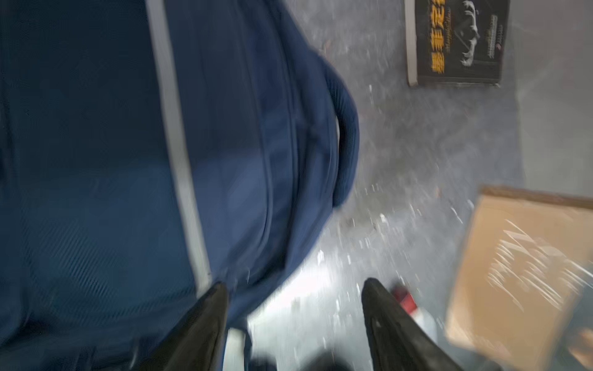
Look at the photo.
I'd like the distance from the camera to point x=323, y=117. 19.5 centimetres, roughly.
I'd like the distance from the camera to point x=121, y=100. 14.0 centimetres, roughly.
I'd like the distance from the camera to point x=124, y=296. 14.0 centimetres, roughly.
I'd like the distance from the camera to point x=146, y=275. 14.3 centimetres, roughly.
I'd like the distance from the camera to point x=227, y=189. 15.4 centimetres, roughly.
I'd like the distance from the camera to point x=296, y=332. 26.1 centimetres, roughly.
